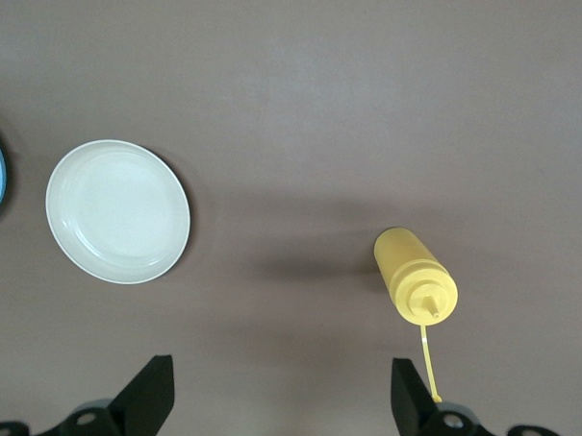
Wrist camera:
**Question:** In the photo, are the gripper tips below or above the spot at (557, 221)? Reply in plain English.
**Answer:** In the photo, the gripper tips are below the spot at (557, 221).

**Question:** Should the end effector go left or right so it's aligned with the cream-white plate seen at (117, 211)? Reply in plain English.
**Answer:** Measured against the claw, the cream-white plate lies left.

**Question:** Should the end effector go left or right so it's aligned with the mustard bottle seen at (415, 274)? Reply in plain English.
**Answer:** Measured against the claw, the mustard bottle lies right.

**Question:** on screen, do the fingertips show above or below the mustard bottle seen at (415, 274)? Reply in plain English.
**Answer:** The fingertips appear below the mustard bottle seen at (415, 274) in the shot.

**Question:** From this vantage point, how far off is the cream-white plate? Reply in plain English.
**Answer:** Relative to the camera, the cream-white plate sits at a depth of 0.519 m.

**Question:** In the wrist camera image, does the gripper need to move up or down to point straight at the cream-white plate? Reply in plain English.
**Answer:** In this camera frame, the fingers aim at the cream-white plate once they move up.

